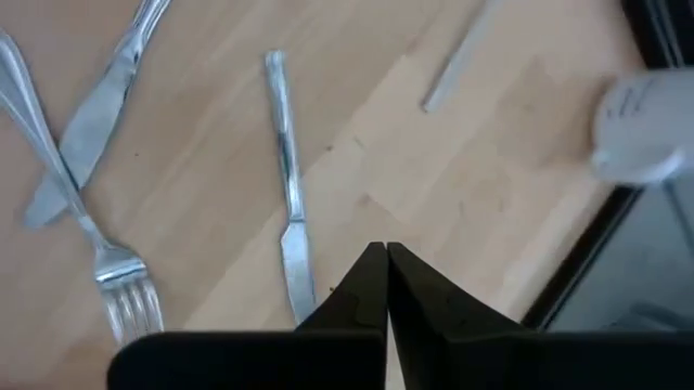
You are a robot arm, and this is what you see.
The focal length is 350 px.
[request] Estimate the camera's range to the point at (278, 274).
a: 378 millimeters
b: 249 millimeters
[reply] b
[request] Not the pixel distance, the real one: how far is the point at (278, 274) from the point at (485, 248)?
a: 62 millimeters
b: 195 millimeters
c: 110 millimeters
d: 346 millimeters
[reply] b
[request] I'm trying to figure out if the point at (215, 285) or the point at (485, 248) is closer to the camera. Which?
a: the point at (215, 285)
b: the point at (485, 248)
[reply] a
[request] Estimate depth: the point at (530, 300).
a: 372 millimeters
b: 205 millimeters
c: 62 millimeters
d: 113 millimeters
[reply] a
